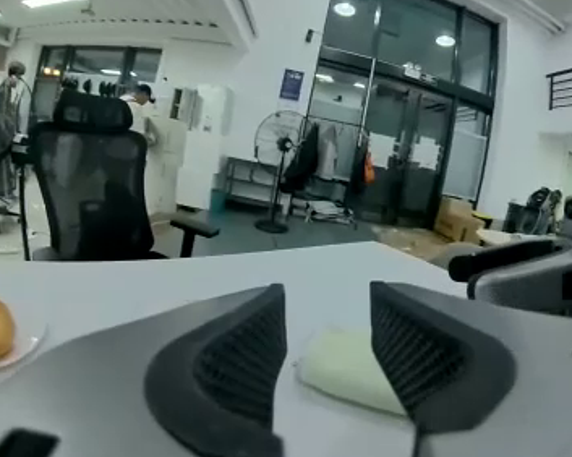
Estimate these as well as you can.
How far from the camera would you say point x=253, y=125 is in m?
3.24
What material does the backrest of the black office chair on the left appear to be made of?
Black mesh fabric
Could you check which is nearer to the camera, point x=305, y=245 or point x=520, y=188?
point x=305, y=245
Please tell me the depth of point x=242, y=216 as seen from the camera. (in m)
3.20
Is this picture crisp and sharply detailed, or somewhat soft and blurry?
Somewhat soft and blurry
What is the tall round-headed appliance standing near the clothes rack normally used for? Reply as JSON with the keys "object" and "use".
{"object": "pedestal fan", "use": "blowing air to cool people or a room"}
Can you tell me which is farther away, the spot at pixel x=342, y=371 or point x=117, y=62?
point x=117, y=62
